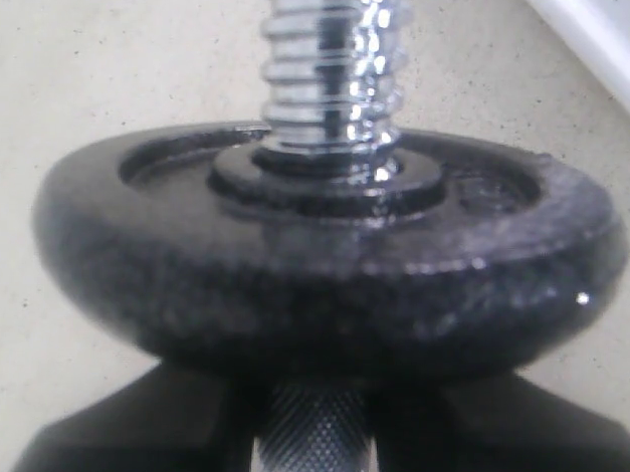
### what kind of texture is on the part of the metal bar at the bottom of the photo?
it has a criss-cross knurled texture.

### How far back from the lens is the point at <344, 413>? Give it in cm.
8.8

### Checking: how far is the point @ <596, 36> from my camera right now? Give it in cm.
15.5

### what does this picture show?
a close-up of a black round weight plate on a threaded metal bar, over a pale speckled surface.

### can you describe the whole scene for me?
a thick black disc with a raised ring in the middle sits on a shiny metal bar, with the bar's threaded end pointing toward the top of the photo. dark gripper fingers show at the bottom on either side of the bar's textured grip. the background is a pale, speckled surface with a white edge in the top right corner.

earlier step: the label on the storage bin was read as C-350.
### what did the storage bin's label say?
it said C-350.

